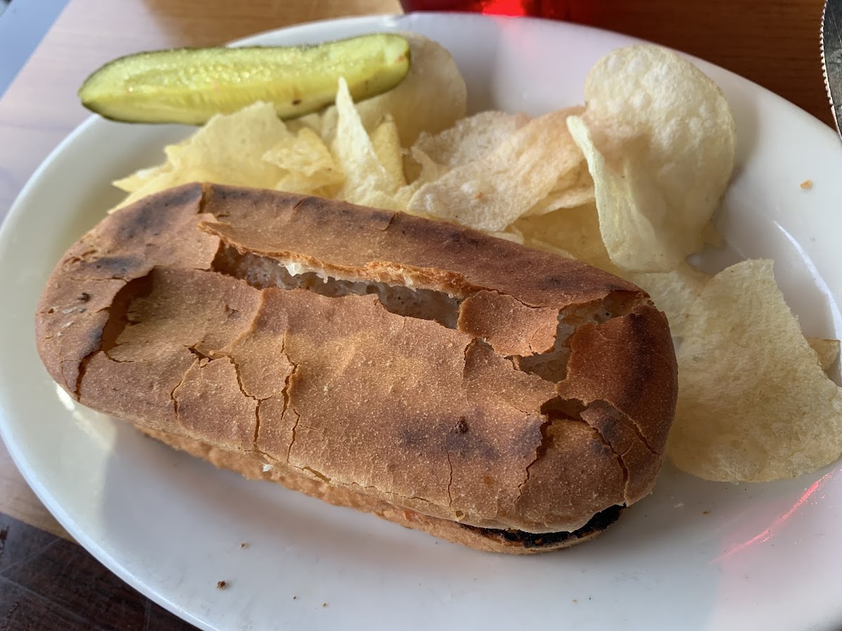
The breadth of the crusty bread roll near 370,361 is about 7.7 cm.
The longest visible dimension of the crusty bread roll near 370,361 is 16.4 cm.
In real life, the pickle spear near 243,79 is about 11.6 cm long.
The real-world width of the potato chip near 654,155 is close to 4.5 cm.
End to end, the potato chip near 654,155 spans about 6.9 cm.
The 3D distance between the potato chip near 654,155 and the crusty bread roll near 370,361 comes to 11.6 cm.
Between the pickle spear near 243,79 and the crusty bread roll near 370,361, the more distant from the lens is the pickle spear.
